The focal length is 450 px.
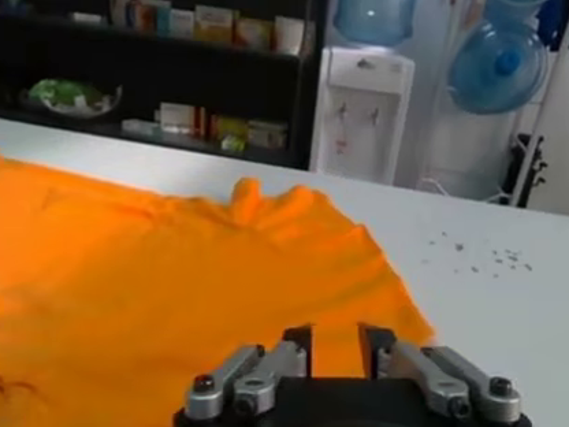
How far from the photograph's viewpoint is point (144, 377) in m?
0.273

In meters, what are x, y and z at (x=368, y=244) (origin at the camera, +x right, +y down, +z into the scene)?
(0.083, 0.031, 0.438)

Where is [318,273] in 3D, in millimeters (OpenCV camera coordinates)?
(30, 52, 392)

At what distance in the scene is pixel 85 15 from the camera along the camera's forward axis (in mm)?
1847

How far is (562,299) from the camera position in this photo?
388 mm

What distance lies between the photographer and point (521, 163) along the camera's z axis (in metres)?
1.488

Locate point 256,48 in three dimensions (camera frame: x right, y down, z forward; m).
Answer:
(-0.095, -0.572, 1.587)

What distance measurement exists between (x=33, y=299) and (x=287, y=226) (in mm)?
234

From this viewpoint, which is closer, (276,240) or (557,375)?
(557,375)

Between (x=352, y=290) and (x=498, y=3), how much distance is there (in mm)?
1346

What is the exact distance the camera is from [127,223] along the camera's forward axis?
1.464ft

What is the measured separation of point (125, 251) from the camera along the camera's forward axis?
40.2 cm

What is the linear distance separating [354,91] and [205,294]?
4.037ft

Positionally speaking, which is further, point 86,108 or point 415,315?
point 86,108

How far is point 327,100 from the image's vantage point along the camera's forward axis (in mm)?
1483

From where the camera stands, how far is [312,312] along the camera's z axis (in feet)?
1.118

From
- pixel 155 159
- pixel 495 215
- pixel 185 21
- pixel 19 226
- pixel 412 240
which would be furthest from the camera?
pixel 185 21

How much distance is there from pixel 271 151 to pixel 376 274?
4.788 feet

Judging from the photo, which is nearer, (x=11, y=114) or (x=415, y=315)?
(x=415, y=315)

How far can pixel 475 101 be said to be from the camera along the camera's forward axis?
1.379 metres

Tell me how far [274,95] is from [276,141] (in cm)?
19.7

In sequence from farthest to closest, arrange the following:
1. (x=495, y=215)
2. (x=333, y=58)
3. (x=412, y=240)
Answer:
(x=333, y=58) → (x=495, y=215) → (x=412, y=240)

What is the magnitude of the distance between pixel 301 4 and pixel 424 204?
1402 millimetres
